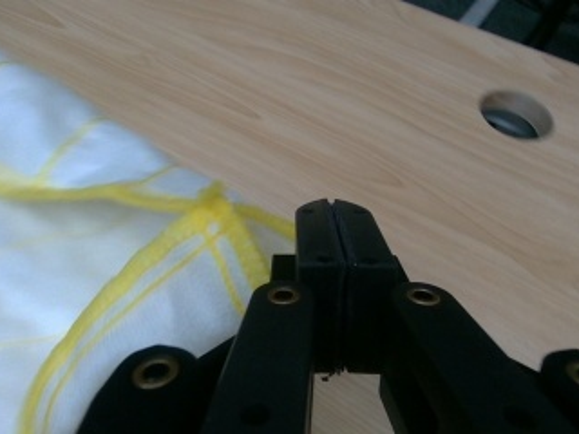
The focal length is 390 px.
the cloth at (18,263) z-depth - 18 centimeters
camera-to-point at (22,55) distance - 27 centimeters
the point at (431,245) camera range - 21 centimeters
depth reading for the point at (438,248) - 20 centimeters
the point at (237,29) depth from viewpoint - 30 centimeters
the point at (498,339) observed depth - 18 centimeters
